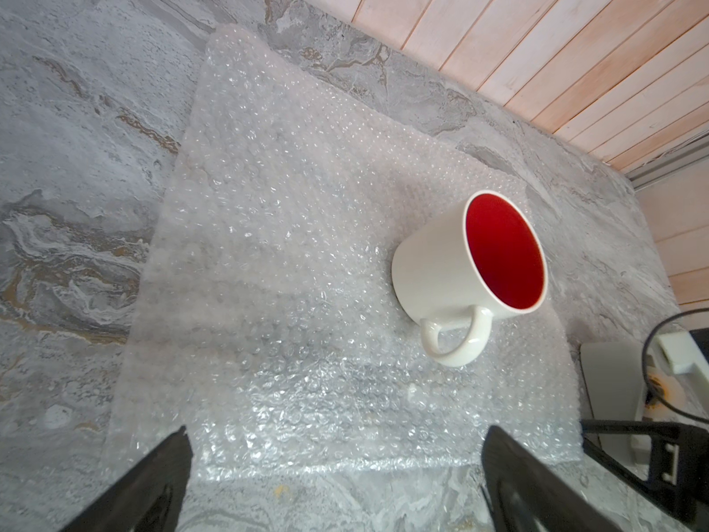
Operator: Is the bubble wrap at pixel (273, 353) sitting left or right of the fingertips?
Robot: left
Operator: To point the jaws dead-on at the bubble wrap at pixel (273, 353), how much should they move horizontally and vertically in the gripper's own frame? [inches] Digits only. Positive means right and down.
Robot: -1.6, 1.7
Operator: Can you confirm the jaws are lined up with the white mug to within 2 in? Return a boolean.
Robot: False
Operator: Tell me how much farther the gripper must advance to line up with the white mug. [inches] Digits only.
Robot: 4.4
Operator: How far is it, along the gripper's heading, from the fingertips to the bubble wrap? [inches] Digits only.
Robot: 3.5
